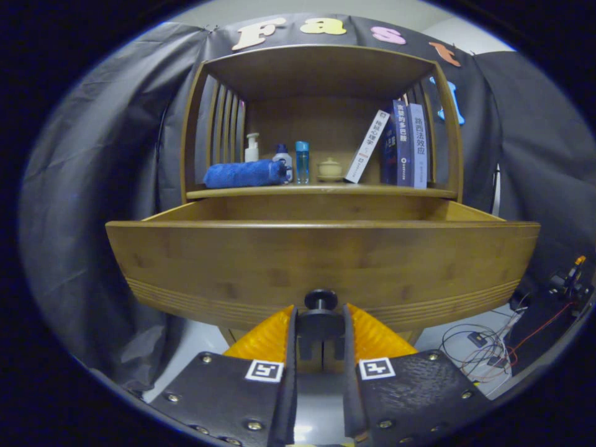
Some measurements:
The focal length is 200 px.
Between the countertop located at (321, 191) and the rolled blue towel located at (245, 173), the lens is nearest to the countertop.
The distance between the lens and the surface at (282, 234) is 0.142 metres.
The lidded cup located at (329, 168) lies at roughly 0.549 metres from the camera.
From the viewpoint of this photo, the bamboo drawer located at (323, 264) is 0.143 metres away.
By my estimate, the pump bottle located at (252, 148) is 0.578 metres from the camera.
Along the camera's viewing axis, the surface at (297, 248) is 0.143 metres out.
The surface at (368, 203) has a depth from the camera of 0.388 metres.
The surface at (403, 110) has a depth from the camera of 0.388 metres.
